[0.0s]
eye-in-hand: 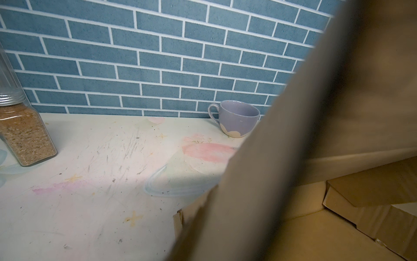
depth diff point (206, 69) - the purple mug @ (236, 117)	8.9 centimeters
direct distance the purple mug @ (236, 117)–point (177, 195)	24.3 centimeters
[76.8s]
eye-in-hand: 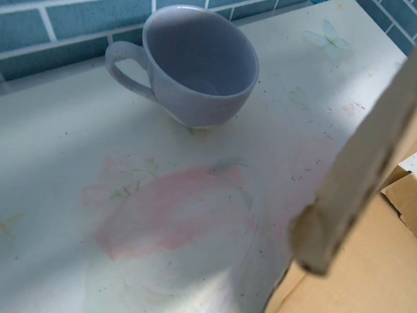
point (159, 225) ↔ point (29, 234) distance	10.6 centimeters
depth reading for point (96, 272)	21.7 centimeters
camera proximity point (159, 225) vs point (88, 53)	Point (159, 225)
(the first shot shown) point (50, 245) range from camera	17.8 centimeters
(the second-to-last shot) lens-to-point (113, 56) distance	41.2 centimeters
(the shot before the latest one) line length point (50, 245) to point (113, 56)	42.0 centimeters
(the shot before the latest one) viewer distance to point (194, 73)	48.2 centimeters
